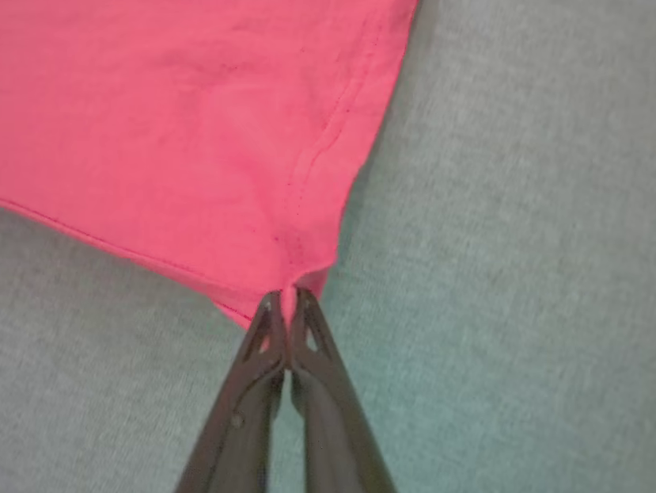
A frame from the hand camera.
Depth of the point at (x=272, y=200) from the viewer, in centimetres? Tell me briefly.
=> Measured from the camera, the point at (x=272, y=200) is 14.7 centimeters away.
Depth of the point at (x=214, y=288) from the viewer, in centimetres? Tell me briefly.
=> Measured from the camera, the point at (x=214, y=288) is 14.0 centimeters away.
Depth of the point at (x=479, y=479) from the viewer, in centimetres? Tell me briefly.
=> Measured from the camera, the point at (x=479, y=479) is 14.3 centimeters away.
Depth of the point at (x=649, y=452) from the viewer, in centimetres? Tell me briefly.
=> Measured from the camera, the point at (x=649, y=452) is 14.7 centimeters away.
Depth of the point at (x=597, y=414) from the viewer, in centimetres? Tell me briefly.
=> Measured from the camera, the point at (x=597, y=414) is 14.9 centimeters away.
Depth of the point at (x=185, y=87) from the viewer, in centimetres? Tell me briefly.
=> Measured from the camera, the point at (x=185, y=87) is 16.3 centimeters away.
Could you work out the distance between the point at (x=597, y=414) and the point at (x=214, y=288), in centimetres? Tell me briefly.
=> The point at (x=214, y=288) lies at a distance from the point at (x=597, y=414) of about 14.9 centimeters.
